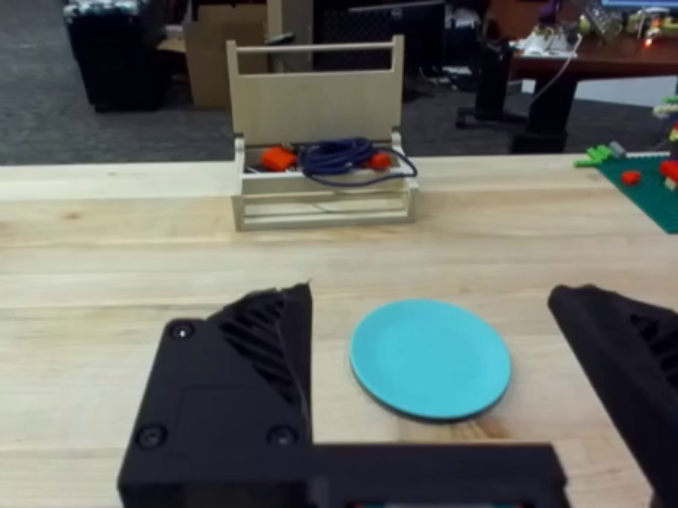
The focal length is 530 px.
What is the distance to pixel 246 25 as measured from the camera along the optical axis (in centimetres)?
293.4

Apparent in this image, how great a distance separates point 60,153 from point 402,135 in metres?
1.807

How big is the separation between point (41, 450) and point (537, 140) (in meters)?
1.518

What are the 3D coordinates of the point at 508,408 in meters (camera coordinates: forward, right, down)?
(0.361, 0.114, 0.104)

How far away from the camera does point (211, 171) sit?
2.100ft

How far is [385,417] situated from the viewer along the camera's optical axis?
35.4cm

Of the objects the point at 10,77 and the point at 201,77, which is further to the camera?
the point at 10,77

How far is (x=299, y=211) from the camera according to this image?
1.793ft

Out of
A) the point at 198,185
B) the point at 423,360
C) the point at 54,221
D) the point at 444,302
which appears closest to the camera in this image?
the point at 423,360

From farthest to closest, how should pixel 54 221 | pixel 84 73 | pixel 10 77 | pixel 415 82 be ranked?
pixel 10 77 → pixel 415 82 → pixel 84 73 → pixel 54 221

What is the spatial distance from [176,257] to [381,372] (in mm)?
234

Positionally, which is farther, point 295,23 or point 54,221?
point 295,23

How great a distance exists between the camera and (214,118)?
3113 millimetres

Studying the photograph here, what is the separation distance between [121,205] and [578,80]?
4.164ft

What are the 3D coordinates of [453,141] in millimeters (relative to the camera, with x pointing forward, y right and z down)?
(2705, 576, -567)

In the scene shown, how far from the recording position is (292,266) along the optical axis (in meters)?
0.486

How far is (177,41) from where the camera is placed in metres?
3.375

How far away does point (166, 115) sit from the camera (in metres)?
3.161

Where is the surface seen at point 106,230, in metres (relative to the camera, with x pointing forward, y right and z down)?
(0.534, -0.240, -0.025)

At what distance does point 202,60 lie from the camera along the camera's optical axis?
3043mm

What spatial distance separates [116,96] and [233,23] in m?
0.852

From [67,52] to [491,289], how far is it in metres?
4.742

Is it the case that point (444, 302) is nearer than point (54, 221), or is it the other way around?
point (444, 302)
